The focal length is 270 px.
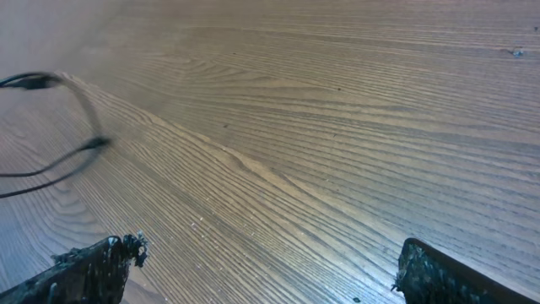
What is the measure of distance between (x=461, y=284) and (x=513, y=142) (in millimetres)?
223

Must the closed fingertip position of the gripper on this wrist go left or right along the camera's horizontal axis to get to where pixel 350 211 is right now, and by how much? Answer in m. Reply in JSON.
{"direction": "right", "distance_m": 0.073}

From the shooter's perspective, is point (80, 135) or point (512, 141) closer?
point (512, 141)

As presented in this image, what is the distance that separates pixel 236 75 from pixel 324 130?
7.14 inches

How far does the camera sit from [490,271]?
18.4 cm

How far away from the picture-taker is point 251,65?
41.2 cm

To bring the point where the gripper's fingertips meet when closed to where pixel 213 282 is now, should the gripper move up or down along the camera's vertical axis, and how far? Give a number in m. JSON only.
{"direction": "down", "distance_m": 0.086}

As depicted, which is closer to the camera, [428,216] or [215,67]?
[428,216]

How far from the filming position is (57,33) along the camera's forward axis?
0.718 metres

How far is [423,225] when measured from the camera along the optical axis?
213 mm

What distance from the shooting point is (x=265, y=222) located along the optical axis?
264 millimetres

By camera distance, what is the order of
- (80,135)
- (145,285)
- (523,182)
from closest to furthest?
(523,182), (145,285), (80,135)

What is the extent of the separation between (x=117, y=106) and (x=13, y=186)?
0.738 feet

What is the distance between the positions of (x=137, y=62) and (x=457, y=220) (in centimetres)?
59.9

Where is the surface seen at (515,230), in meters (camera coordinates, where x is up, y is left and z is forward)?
(-0.056, -0.174, 0.191)

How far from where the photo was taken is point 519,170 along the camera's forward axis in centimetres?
21.0

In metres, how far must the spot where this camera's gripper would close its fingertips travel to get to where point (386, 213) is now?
0.168

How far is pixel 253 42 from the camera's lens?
445mm

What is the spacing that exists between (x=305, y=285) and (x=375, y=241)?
6.7cm

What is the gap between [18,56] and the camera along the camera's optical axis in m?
0.675

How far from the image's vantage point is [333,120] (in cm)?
30.1

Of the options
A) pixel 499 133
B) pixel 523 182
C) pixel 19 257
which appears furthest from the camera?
pixel 19 257

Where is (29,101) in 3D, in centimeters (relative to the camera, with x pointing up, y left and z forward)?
(12.0, 59.0, 67.0)

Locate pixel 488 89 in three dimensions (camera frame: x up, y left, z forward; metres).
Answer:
(0.058, -0.208, 0.256)

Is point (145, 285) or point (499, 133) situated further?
point (145, 285)

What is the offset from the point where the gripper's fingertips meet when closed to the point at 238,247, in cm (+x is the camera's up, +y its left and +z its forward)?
(-5.7, 2.8, 16.5)

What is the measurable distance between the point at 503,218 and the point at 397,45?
22.0cm
